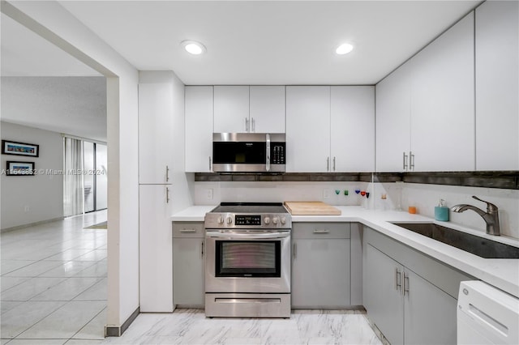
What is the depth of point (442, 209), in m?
1.810
